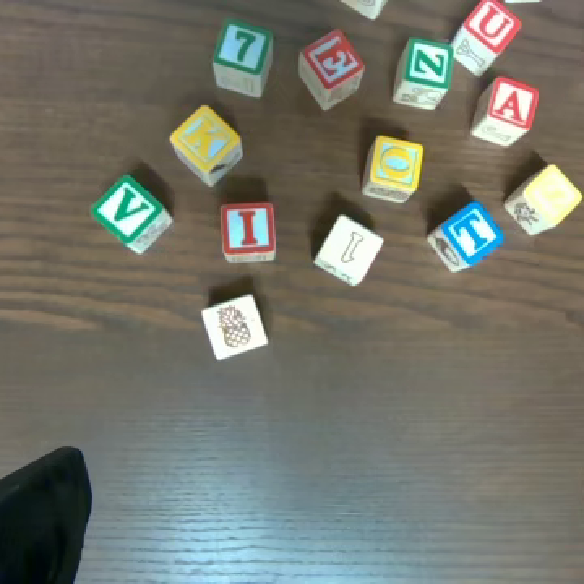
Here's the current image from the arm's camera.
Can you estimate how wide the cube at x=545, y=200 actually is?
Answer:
Roughly 4.0 cm
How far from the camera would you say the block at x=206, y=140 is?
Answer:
Roughly 30.6 cm
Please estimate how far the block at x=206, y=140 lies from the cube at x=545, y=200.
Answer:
Roughly 21.1 cm
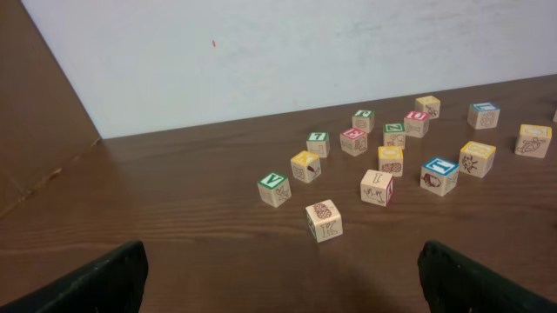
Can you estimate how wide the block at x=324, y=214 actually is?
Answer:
Roughly 3.5 cm
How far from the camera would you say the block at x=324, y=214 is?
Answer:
Roughly 29.9 cm
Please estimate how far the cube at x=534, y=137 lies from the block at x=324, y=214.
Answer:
Roughly 28.5 cm
